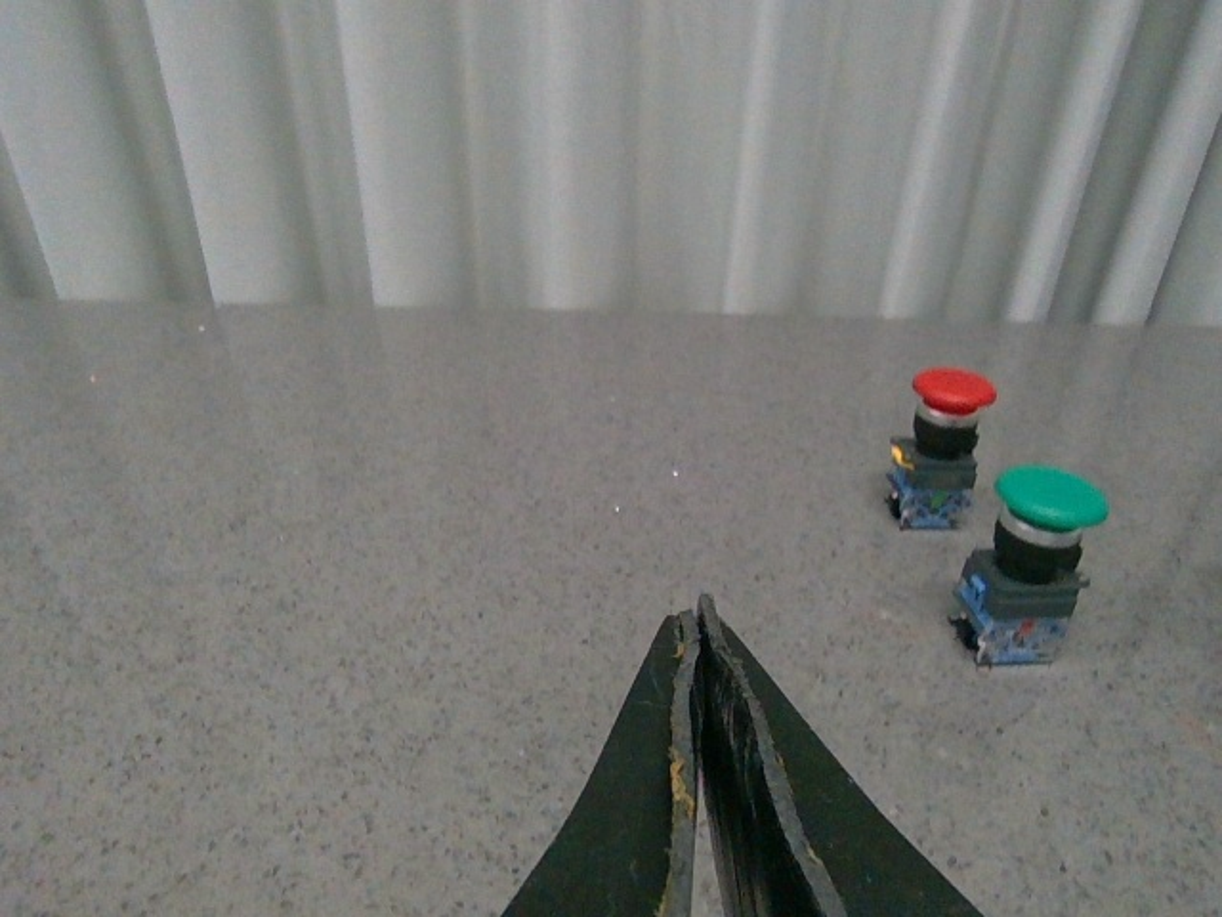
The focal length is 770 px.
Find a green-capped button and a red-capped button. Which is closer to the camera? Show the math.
Green-capped button: pixel (1051, 497), depth ≈ 27.6 cm
Red-capped button: pixel (951, 390), depth ≈ 35.5 cm
Compare the depths: 27.6 < 35.5
Closer to the camera: green-capped button
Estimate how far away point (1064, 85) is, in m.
0.594
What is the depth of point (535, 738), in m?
0.268
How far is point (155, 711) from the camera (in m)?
0.277
